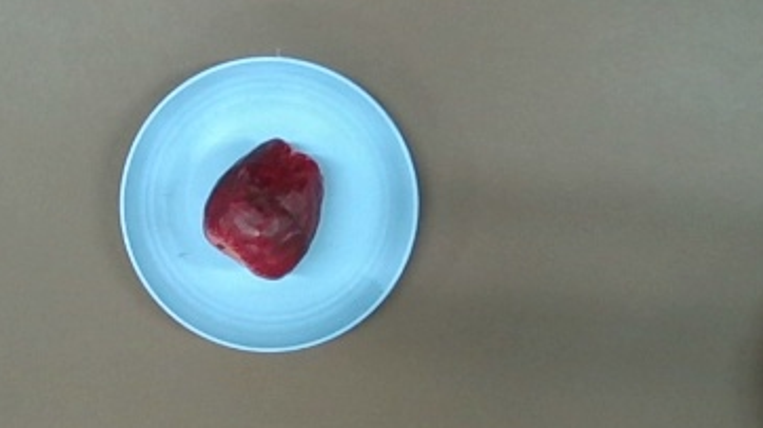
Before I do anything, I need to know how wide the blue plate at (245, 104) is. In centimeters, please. 19.9
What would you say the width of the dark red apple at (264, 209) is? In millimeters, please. 63
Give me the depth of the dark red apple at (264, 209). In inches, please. 18.2
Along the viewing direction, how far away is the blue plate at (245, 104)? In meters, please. 0.553
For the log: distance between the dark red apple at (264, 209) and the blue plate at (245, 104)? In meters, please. 0.115
